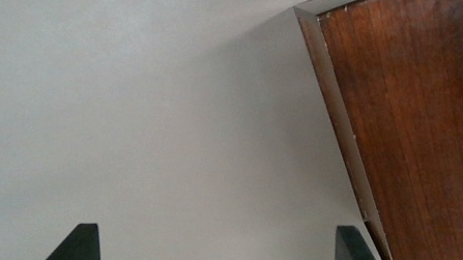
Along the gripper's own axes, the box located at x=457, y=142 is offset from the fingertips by 20.2 cm right, 0.3 cm up and 19.4 cm forward.
